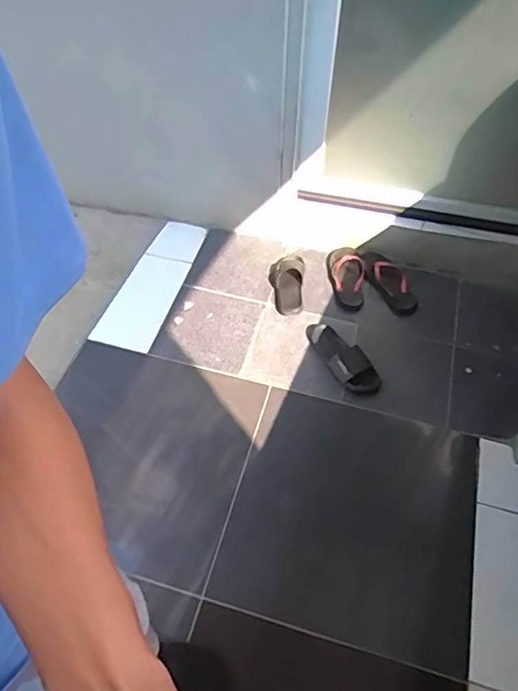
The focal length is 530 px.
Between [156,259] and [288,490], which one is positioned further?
[156,259]

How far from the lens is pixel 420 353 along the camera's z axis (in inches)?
64.03

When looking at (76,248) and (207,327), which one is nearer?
(76,248)

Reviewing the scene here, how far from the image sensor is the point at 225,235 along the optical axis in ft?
6.188

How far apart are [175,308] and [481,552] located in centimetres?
112.9

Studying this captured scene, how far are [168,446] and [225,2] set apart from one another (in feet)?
4.096

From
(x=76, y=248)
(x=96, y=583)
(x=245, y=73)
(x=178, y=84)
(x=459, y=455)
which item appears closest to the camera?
(x=96, y=583)

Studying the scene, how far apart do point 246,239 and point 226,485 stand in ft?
3.036

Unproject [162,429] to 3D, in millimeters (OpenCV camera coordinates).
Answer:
(-274, 239, 1494)

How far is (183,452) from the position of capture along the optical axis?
1461mm

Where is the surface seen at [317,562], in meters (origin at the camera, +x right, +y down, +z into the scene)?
(0.169, 0.633, 1.531)

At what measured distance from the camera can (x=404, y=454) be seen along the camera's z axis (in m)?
1.452

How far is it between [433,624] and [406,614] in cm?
7.2

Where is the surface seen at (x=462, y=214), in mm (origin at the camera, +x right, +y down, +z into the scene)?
(625, -402, 1613)

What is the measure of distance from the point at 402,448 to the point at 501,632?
1.628ft

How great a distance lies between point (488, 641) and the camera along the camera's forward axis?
130.5 cm

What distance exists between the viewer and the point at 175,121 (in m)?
1.793

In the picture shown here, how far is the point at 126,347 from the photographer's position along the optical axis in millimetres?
1610

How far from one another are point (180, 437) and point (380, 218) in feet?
3.124

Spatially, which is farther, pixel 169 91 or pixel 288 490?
pixel 169 91

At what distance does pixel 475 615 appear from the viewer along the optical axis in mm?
1330

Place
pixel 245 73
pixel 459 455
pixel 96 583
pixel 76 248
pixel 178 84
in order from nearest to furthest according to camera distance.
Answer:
pixel 96 583
pixel 76 248
pixel 459 455
pixel 245 73
pixel 178 84

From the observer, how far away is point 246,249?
189.1cm
